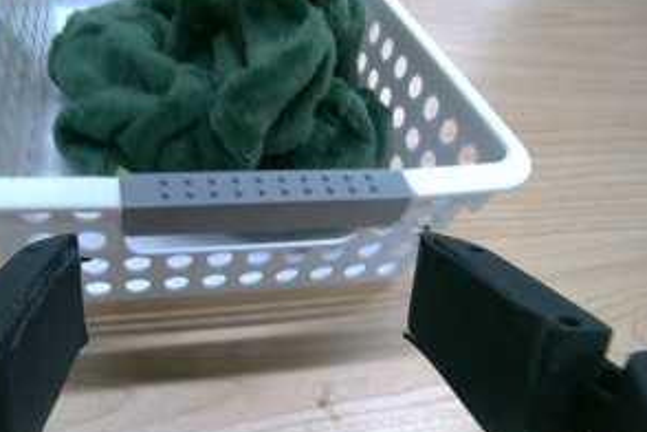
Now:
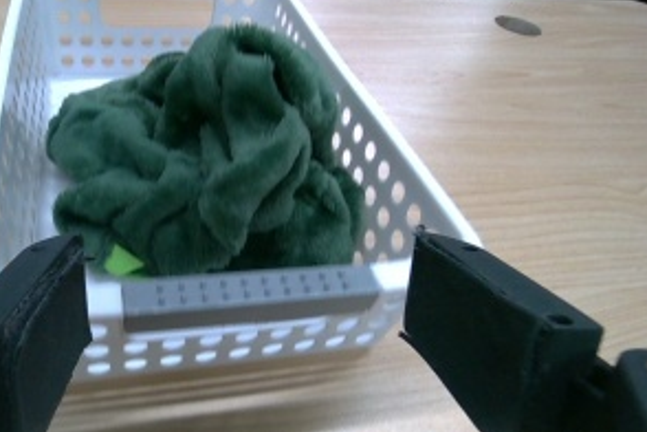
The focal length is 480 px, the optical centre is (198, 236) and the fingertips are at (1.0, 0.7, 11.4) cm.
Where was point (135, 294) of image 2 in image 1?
[135, 187]
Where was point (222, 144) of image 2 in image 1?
[238, 51]
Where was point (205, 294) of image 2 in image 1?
[215, 189]
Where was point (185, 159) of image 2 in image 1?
[197, 72]
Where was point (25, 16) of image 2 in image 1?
out of view
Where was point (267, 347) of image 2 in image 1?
[281, 272]
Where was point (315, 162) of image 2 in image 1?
[339, 78]
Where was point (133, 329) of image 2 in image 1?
[133, 232]
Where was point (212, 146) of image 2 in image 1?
[226, 56]
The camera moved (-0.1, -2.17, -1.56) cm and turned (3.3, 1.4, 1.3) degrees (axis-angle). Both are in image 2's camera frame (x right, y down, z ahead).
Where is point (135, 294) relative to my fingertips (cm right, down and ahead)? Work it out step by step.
In image 1: (135, 187)
Lens distortion: small
With the camera's turn undone = (135, 187) rotated by (-3.3, -1.4, -1.3) degrees = (123, 216)
Shift in y = 216 - 294 = -78 px
Pixels from centre = 216 - 236 = -20 px
Depth = (focal length * move down - pixels from centre * move ahead) / shift = (480 * (-2.17) - (-20) * (-1.56)) / (-78) = (-1041.6 - 31.2) / (-78) = -1072.8 / (-78) = 13.8 cm
Right of the camera = (x - centre x) * depth / focal length = (135 - 198) * 13.8 / 480 = -1.8 cm
Down from the camera = (y - centre y) * depth / focal length = (294 - 236) * 13.8 / 480 = 1.7 cm
From the fingertips = (right, down, depth) - fingertips = (-1.8, 1.7, 13.8) - (1.0, 0.7, 11.4) = (-2.8, 1.0, 2.4) cm
Between the fingers? no
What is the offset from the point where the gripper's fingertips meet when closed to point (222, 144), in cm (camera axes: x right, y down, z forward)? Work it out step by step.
In image 1: (238, 51)
Lens distortion: small
With the camera's turn undone = (238, 51) rotated by (-3.3, -1.4, -1.3) degrees = (222, 82)
Shift in y = 82 - 144 = -62 px
Pixels from centre = 82 - 236 = -154 px
Depth = (focal length * move down - pixels from centre * move ahead) / shift = (480 * (-2.17) - (-154) * (-1.56)) / (-62) = (-1041.6 - 240.24) / (-62) = -1281.84 / (-62) = 20.7 cm
Right of the camera = (x - centre x) * depth / focal length = (222 - 198) * 20.7 / 480 = 1.0 cm
Down from the camera = (y - centre y) * depth / focal length = (144 - 236) * 20.7 / 480 = -4.0 cm
From the fingertips = (right, down, depth) - fingertips = (1.0, -4.0, 20.7) - (1.0, 0.7, 11.4) = (0.0, -4.7, 9.3) cm
Between the fingers? no
